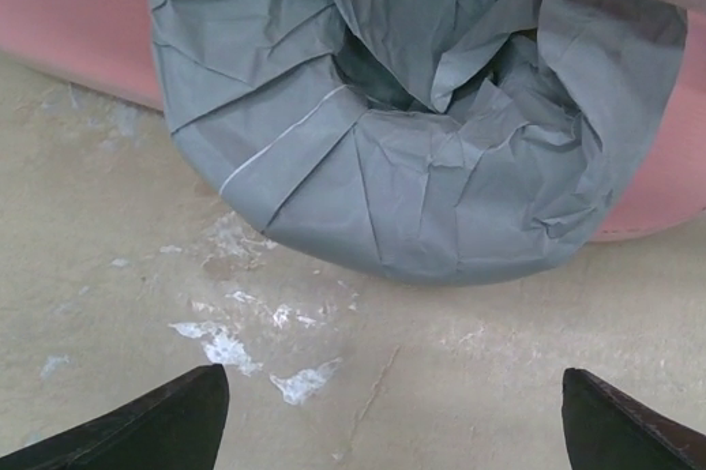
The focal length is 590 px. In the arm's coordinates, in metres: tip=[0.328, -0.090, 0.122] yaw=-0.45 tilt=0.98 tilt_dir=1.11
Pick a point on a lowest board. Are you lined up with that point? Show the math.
Lowest board: pixel (41, 21)
Going straight down, the gripper lands at: (396, 374)
Gap right in the picture: about -0.147 m
Gap up in the picture: about 0.141 m
Picture right, in the arm's axes = (cos(yaw), sin(yaw)) = (cos(-0.45), sin(-0.45)) = (0.900, -0.435)
Picture up, in the arm's axes = (-sin(yaw), cos(yaw)) = (0.435, 0.900)
Move = gap right * picture right + gap up * picture up = -0.147 * (0.900, -0.435) + 0.141 * (0.435, 0.900) = (-0.071, 0.191) m
Goal = tip + move = (0.328, -0.090) + (-0.071, 0.191) = (0.257, 0.101) m
Length of the move = sqrt((-0.071)^2 + 0.191^2) = 0.204 m
Lined up (within 0.02 m)? 0.204 >= 0.02, so no
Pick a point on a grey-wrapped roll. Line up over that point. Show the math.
Grey-wrapped roll: pixel (416, 116)
Going straight down, the gripper lands at: (396, 374)
Gap right in the picture: about 0.004 m
Gap up in the picture: about 0.053 m
Picture right, in the arm's axes = (cos(yaw), sin(yaw)) = (cos(-0.45), sin(-0.45)) = (0.900, -0.435)
Picture up, in the arm's axes = (-sin(yaw), cos(yaw)) = (0.435, 0.900)
Move = gap right * picture right + gap up * picture up = 0.004 * (0.900, -0.435) + 0.053 * (0.435, 0.900) = (0.027, 0.046) m
Goal = tip + move = (0.328, -0.090) + (0.027, 0.046) = (0.355, -0.044) m
Length of the move = sqrt(0.027^2 + 0.046^2) = 0.053 m
Already lined up (within 0.02 m)? 0.053 >= 0.02, so no
